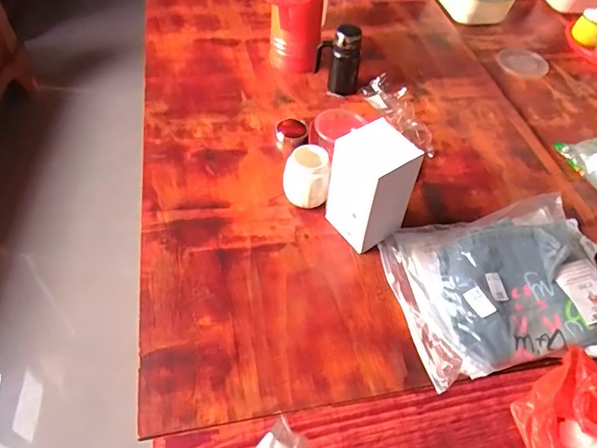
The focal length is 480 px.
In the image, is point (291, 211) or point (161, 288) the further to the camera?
point (291, 211)

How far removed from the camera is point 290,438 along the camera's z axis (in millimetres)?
336

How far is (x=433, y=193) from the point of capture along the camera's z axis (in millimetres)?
1008

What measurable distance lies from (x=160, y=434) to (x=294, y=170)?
493 mm

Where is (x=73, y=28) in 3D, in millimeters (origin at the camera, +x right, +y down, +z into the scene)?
(-1080, -940, 2359)

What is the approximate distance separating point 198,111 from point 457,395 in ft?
2.699

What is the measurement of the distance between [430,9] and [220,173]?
1020mm

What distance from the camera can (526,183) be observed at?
40.78 inches

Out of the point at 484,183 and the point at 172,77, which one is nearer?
the point at 484,183

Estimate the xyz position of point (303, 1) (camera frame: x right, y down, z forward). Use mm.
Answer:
(11, -510, 1108)

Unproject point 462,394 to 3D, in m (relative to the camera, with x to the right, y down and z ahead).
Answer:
(0.250, 0.259, 0.727)

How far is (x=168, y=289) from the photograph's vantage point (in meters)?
0.832

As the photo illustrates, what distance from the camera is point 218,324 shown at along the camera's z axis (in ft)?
2.586

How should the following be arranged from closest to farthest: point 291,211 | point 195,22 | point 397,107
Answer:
point 291,211 → point 397,107 → point 195,22

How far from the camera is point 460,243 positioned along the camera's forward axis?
849 millimetres

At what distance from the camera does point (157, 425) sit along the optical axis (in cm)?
68.6

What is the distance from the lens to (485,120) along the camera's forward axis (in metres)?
1.190

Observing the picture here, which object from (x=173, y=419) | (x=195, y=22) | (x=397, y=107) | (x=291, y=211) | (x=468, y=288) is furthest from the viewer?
(x=195, y=22)

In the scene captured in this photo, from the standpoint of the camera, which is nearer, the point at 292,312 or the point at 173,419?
the point at 173,419

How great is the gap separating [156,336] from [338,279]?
318 mm

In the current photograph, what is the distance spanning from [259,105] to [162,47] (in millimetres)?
379

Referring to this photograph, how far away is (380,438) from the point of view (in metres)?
0.682

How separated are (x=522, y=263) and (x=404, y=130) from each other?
1.280 ft
